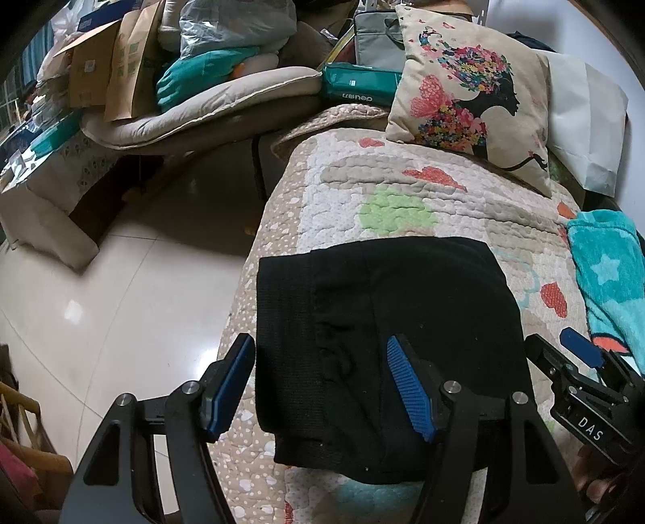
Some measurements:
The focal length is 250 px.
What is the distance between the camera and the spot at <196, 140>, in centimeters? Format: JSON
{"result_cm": 40.9}

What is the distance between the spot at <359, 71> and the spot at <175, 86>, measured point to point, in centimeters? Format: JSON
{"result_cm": 39.9}

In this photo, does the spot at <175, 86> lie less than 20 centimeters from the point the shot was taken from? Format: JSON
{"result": false}

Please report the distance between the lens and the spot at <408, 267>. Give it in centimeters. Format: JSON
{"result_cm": 16.0}

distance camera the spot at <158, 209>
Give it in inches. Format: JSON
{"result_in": 31.7}

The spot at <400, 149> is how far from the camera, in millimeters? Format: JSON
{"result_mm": 373}

